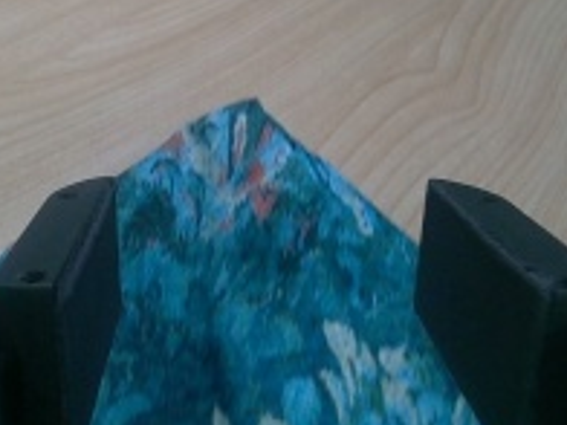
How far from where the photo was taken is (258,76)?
0.274 metres

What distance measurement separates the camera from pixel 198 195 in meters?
0.195

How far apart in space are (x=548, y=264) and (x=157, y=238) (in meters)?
0.131

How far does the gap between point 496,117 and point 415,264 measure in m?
0.142

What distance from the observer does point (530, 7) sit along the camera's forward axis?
0.371 metres

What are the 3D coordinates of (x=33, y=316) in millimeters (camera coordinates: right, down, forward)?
(-29, 12, 69)

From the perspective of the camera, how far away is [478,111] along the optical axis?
12.04 inches

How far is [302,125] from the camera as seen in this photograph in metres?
0.267

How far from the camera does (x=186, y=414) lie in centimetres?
17.5

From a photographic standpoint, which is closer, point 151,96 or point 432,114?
point 151,96

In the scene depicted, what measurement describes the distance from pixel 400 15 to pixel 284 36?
0.071 metres

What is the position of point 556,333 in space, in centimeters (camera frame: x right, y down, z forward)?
(3.1, 1.4, 7.5)

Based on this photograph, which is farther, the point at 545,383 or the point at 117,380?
the point at 117,380

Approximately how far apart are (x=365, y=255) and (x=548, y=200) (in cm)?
13.8

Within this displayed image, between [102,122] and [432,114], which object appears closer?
[102,122]

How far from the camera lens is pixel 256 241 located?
0.181 metres

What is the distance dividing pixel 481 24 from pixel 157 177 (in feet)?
0.755

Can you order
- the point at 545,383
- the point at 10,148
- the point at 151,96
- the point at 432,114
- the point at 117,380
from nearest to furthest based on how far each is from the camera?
the point at 545,383 < the point at 117,380 < the point at 10,148 < the point at 151,96 < the point at 432,114

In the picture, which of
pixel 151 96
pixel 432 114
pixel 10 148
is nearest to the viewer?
pixel 10 148

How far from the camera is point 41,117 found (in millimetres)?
228

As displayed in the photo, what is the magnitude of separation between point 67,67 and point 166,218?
0.095 m

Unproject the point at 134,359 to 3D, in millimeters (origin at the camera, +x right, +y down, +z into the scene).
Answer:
(-43, 43, 179)

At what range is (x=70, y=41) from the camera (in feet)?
0.829
